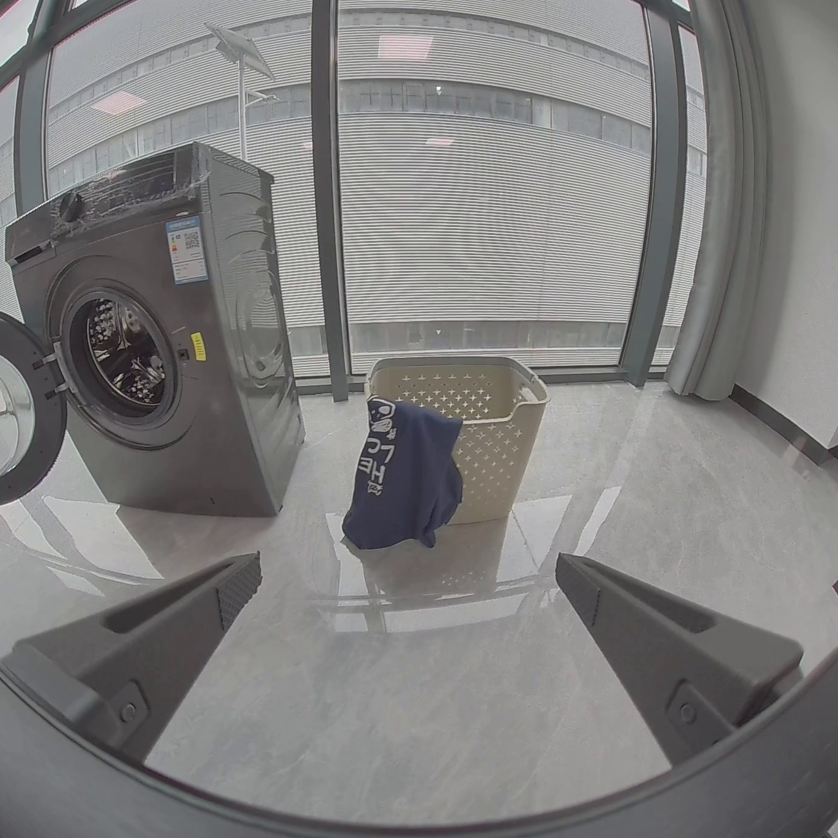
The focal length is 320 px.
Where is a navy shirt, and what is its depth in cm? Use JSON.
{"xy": [405, 478], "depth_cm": 60.5}
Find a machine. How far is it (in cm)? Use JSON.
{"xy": [148, 292], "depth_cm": 48.3}
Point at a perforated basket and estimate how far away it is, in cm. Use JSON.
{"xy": [499, 399], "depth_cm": 84.4}
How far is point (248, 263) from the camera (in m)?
0.623
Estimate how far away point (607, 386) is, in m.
1.449
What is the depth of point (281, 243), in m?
1.115
